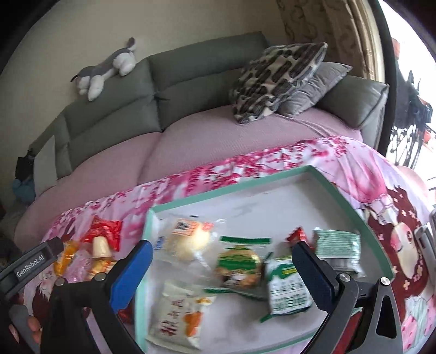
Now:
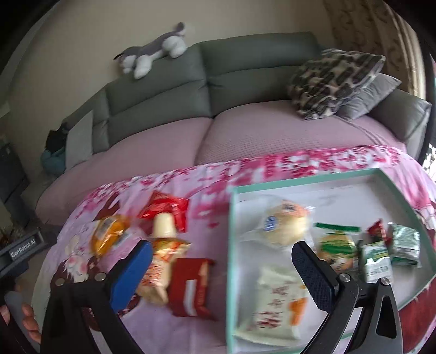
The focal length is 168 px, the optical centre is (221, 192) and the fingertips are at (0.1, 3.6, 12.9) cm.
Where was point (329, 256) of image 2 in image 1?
[226, 272]
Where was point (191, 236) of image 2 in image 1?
[122, 254]
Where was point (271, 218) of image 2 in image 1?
[161, 238]
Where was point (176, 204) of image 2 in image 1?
[108, 227]
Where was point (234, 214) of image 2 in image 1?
[147, 234]
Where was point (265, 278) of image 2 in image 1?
[167, 291]
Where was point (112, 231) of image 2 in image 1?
[66, 255]
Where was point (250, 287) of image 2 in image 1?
[158, 299]
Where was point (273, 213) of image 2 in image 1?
[165, 233]
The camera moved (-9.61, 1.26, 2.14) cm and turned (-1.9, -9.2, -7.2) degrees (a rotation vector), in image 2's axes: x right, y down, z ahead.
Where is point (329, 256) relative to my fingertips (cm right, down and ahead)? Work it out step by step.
Same point in image 1: (226, 272)
Lens distortion: too large to triangulate
Depth by eye: about 14.5 cm
Right of the camera: about 11.8 cm
Down from the camera: about 7.0 cm
Offset = (right, down, depth) - fingertips = (11.8, 7.0, 14.5) - (0.1, 3.6, 12.9) = (11.7, 3.4, 1.6) cm
Would the fingertips close on that exact spot? no
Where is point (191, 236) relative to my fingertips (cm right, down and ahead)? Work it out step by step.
Same point in image 1: (122, 254)
Lens distortion: too large to triangulate
Depth by eye: about 24.6 cm
Right of the camera: about -4.5 cm
Down from the camera: about 6.7 cm
Offset = (right, down, depth) - fingertips = (-4.5, 6.7, 24.6) - (0.1, 3.6, 12.9) = (-4.6, 3.1, 11.7) cm
Would the fingertips close on that exact spot? no
